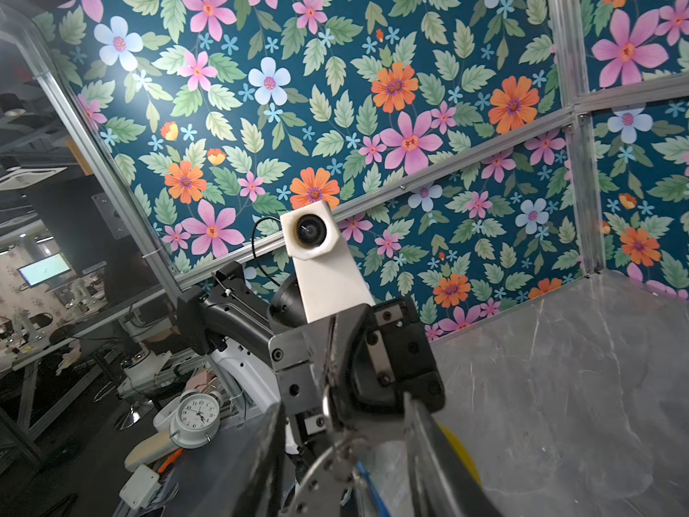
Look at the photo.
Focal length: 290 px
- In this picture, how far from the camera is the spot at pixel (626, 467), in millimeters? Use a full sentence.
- Along the camera's viewing axis, the spot at pixel (626, 467) is 408 mm out.
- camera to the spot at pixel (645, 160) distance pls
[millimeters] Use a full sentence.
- The z-distance from the camera to the spot at pixel (645, 160) is 581 mm.
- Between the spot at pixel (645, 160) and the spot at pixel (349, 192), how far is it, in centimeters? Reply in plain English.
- Straight-line distance, the spot at pixel (349, 192) to the spot at pixel (645, 160): 60.8 cm.
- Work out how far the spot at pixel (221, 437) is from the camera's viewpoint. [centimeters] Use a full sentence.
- The z-distance from the camera to the spot at pixel (221, 437) is 74.4 cm.
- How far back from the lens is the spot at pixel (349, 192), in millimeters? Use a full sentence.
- From where the picture was taken, the spot at pixel (349, 192) is about 696 mm away.
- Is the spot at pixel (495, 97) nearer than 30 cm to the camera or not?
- no
